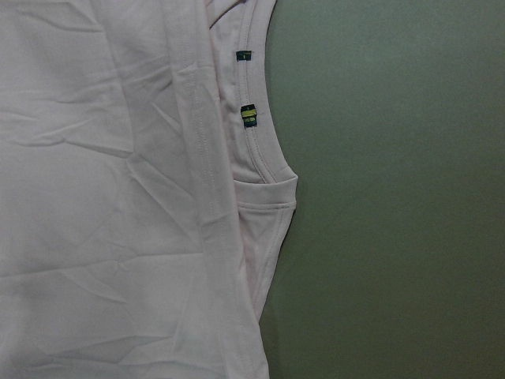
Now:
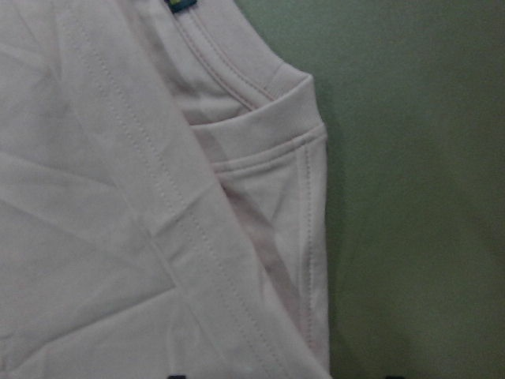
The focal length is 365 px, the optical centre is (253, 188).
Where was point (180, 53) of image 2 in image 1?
[241, 145]
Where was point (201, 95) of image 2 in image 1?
[244, 167]
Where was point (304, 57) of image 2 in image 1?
[298, 166]
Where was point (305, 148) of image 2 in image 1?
[283, 210]
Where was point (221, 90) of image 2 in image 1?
[254, 168]
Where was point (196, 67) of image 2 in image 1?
[246, 154]
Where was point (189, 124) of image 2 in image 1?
[233, 179]
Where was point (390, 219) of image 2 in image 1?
[312, 258]
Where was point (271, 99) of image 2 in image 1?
[275, 181]
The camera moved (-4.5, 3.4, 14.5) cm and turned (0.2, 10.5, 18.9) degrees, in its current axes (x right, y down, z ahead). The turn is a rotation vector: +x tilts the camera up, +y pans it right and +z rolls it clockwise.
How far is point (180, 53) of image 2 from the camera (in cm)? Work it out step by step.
In image 1: (241, 145)
Lens distortion: small
Without the rotation = (241, 145) rotated by (-0.2, -10.5, -18.9) degrees = (161, 163)
Shift in y = 163 − 53 = 110 px
Pixels from centre = 163 − 188 = -25 px
Depth = (focal length × move down − pixels from centre × move ahead) / shift = (365 × 3.4 − (-25) × 14.5) / 110 = (1241 − (-362.5)) / 110 = 1603.5 / 110 = 14.6 cm
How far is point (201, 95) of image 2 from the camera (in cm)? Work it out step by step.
In image 1: (244, 167)
Lens distortion: small
Without the rotation = (244, 167) rotated by (-0.2, -10.5, -18.9) degrees = (171, 183)
Shift in y = 183 − 95 = 88 px
Pixels from centre = 183 − 188 = -5 px
Depth = (focal length × move down − pixels from centre × move ahead) / shift = (365 × 3.4 − (-5) × 14.5) / 88 = (1241 − (-72.5)) / 88 = 1313.5 / 88 = 14.9 cm
